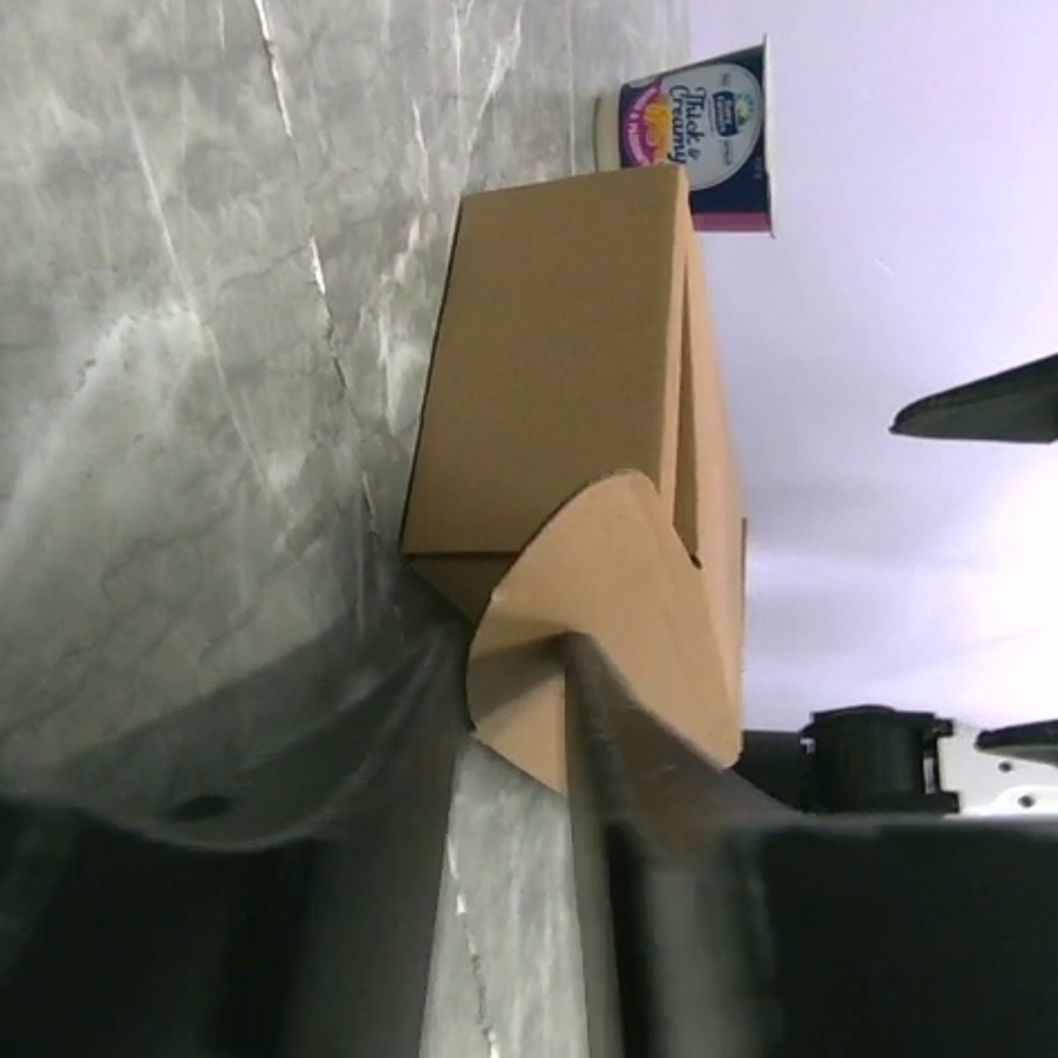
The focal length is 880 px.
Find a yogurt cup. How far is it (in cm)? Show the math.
Pixel: (693, 117)
Endpoints: (596, 143), (766, 136)
Size in the image = √((766 − 596)² + (143 − 136)²) = 170 px
Actual size ≈ 6.4 cm
Distance from the camera = focal length × actual size / size in the image = 880 × 6.4 / 170 = 33.1 cm
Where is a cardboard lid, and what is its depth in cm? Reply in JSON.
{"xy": [604, 572], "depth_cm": 16.1}
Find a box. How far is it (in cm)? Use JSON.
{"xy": [574, 375], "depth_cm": 17.8}
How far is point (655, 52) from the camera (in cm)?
48.2
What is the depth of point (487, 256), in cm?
19.7
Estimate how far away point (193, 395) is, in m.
0.115
